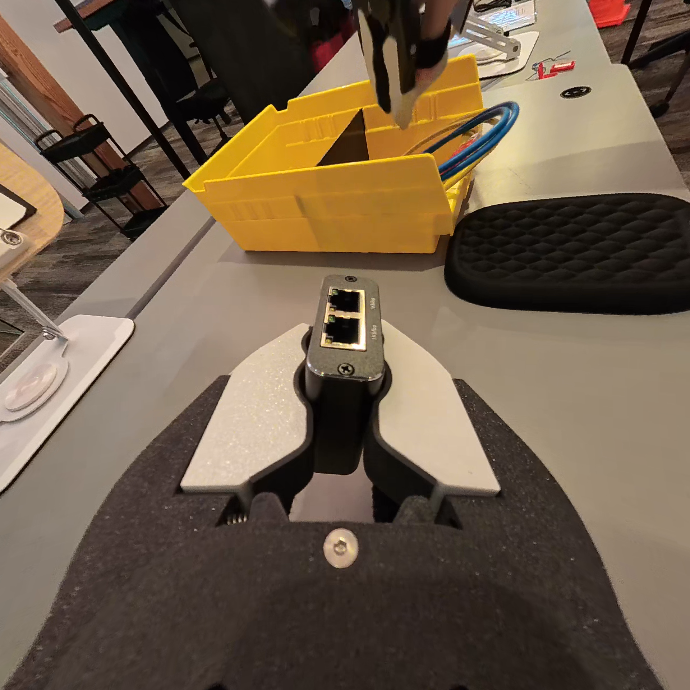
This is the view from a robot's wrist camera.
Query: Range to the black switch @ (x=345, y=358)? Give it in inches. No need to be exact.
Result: Approx. 3in.
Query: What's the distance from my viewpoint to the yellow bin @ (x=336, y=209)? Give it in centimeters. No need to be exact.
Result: Approx. 29cm.
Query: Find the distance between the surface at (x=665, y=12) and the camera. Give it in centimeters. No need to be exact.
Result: Approx. 199cm.
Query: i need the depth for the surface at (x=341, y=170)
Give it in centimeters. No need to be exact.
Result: Approx. 25cm.
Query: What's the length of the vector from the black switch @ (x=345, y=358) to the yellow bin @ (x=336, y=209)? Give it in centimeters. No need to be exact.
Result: Approx. 25cm.
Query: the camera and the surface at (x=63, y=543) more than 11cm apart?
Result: Yep.
